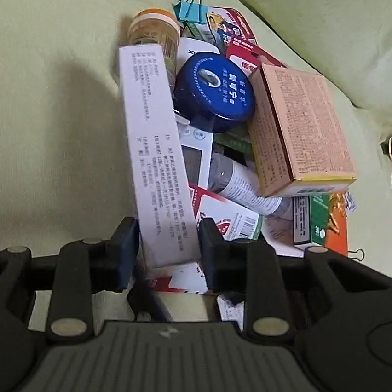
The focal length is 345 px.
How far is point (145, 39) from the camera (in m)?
0.272
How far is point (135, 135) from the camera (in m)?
0.165
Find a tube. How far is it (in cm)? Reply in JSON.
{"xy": [243, 186], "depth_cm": 26.6}
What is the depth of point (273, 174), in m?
0.255
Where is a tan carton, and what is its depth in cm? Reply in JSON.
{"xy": [301, 129], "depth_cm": 25.3}
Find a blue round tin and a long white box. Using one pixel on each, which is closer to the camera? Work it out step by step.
Blue round tin: pixel (214, 92), depth ≈ 26.0 cm
Long white box: pixel (154, 140), depth ≈ 16.5 cm
Comparison: 16.5 < 26.0
Closer to the camera: long white box
